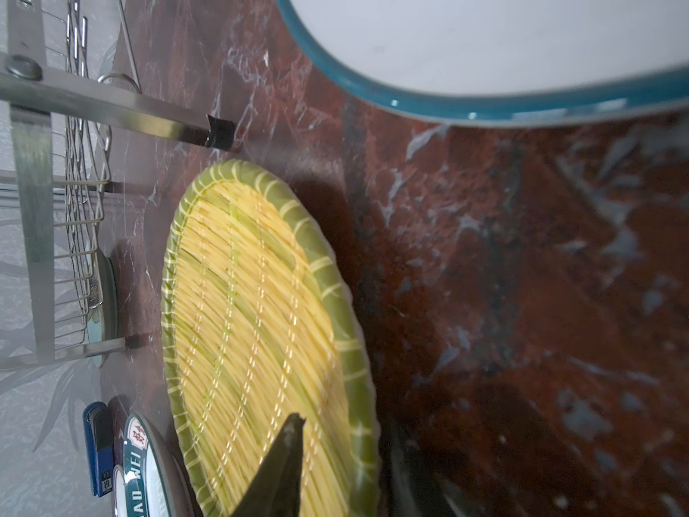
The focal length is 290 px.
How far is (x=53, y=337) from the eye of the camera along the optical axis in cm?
25.4

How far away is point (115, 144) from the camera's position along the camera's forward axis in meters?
0.389

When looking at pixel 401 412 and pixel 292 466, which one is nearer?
pixel 292 466

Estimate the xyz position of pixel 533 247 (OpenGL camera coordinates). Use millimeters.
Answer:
(44, 2, -69)

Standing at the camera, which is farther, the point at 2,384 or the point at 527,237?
the point at 2,384

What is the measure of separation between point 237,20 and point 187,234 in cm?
11.2

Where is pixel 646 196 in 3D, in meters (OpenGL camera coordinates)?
(0.057, 0.011, -0.056)

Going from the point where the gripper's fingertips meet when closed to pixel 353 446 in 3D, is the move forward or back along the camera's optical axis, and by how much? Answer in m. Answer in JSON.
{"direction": "back", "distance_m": 0.017}

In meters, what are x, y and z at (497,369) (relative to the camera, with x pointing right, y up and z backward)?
(0.039, -0.027, -0.075)

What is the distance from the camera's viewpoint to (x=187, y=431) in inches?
7.17

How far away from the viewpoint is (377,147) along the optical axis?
0.321 ft

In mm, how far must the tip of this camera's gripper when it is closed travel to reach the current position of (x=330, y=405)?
8

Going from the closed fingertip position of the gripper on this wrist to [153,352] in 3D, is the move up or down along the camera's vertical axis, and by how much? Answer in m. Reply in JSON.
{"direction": "down", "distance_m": 0.044}

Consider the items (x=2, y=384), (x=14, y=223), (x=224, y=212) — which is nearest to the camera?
(x=224, y=212)

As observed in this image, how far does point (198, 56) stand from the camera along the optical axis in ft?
0.634

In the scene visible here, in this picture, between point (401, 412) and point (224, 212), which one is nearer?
point (401, 412)

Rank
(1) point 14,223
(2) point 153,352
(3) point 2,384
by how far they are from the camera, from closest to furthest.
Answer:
(2) point 153,352 < (3) point 2,384 < (1) point 14,223

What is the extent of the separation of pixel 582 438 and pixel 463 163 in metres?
0.065

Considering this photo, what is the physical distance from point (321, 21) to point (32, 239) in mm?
191

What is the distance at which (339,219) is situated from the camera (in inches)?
4.37

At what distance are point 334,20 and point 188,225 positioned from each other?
128 mm

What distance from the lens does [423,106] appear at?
0.200ft

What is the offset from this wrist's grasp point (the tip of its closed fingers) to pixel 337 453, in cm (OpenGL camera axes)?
(0.1, -1.0, -0.4)

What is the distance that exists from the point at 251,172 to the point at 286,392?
0.085 m

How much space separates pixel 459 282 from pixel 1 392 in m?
0.932

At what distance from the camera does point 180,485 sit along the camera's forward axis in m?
0.217

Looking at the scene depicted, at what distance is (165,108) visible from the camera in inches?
5.64
